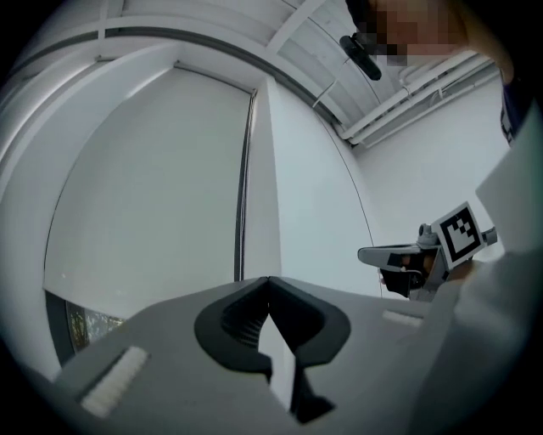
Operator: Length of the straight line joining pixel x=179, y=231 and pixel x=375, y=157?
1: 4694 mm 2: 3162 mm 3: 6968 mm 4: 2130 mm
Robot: 4
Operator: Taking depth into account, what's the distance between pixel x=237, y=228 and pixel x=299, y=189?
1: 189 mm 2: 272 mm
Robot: 2
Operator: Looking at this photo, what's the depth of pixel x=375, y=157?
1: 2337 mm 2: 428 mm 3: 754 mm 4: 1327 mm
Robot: 4
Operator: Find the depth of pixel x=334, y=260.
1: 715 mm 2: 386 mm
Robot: 2
